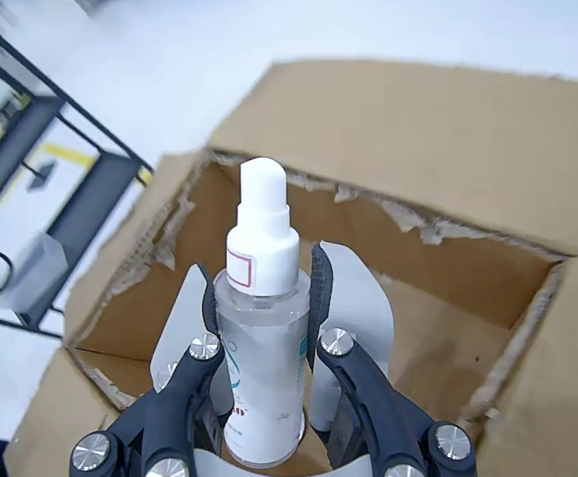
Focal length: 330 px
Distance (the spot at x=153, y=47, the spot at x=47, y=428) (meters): 3.06
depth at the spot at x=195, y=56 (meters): 2.32
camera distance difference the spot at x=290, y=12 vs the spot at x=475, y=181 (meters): 1.87
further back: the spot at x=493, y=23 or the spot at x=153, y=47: spot at x=153, y=47
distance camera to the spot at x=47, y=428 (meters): 0.25
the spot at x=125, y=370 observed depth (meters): 0.31
